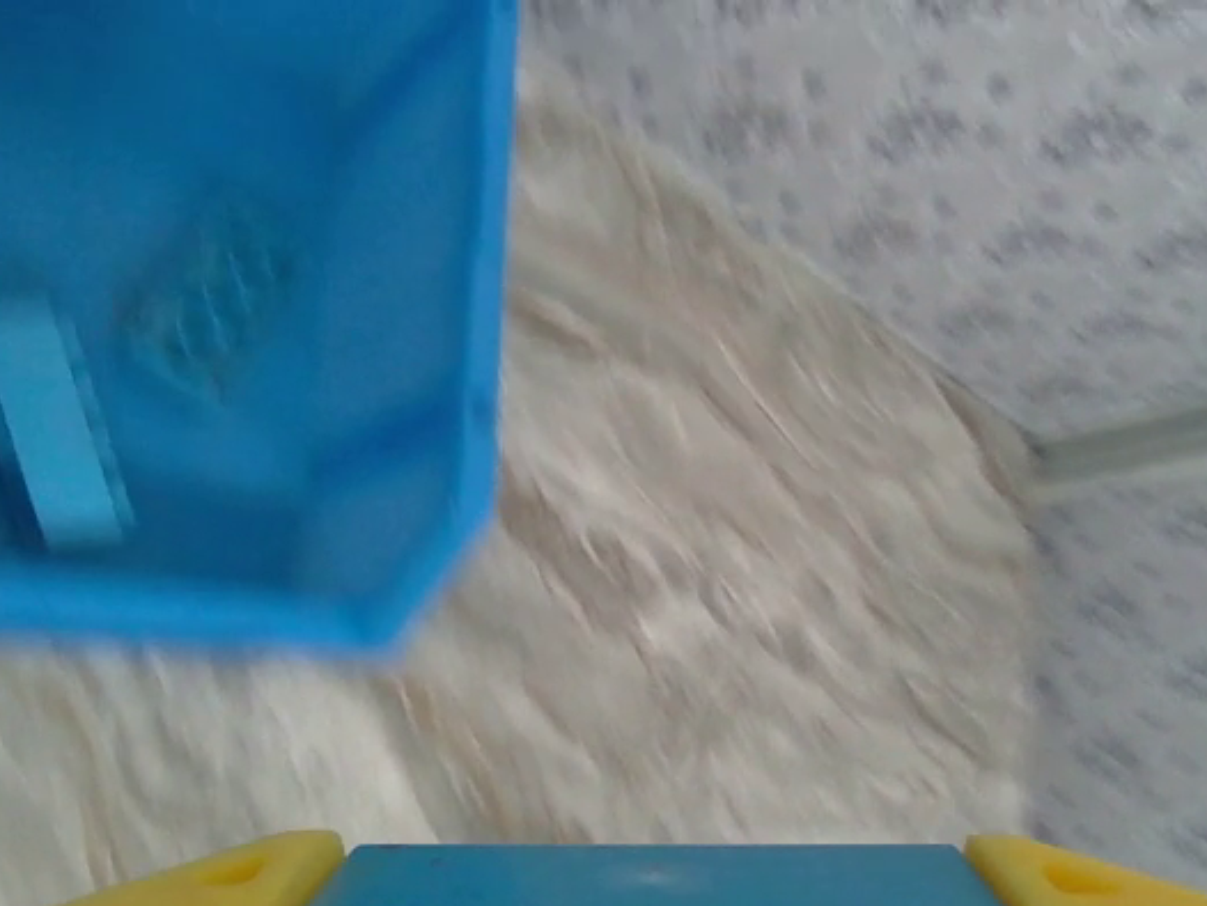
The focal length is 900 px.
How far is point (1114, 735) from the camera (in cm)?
65.7
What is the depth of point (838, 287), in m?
0.569
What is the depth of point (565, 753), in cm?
38.8
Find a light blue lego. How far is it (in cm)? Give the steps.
Position in the image: (49, 425)
Edge pixels: (6, 299), (86, 547)
Size in the image = √((86 - 6)² + (547 - 299)²) = 261 px
Actual size ≈ 7.1 cm
Depth = focal length · actual size / size in the image = 900 · 7.1 / 261 = 24.5 cm
